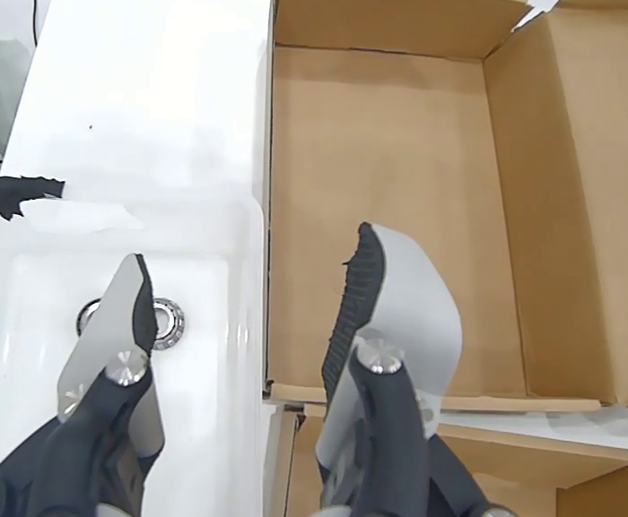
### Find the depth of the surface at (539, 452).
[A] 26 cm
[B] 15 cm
[A] 26 cm

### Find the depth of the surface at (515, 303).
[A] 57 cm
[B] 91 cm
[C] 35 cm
[C] 35 cm

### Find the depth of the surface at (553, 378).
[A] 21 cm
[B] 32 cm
[B] 32 cm

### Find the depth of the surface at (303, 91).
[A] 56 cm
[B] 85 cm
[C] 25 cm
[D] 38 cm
[D] 38 cm

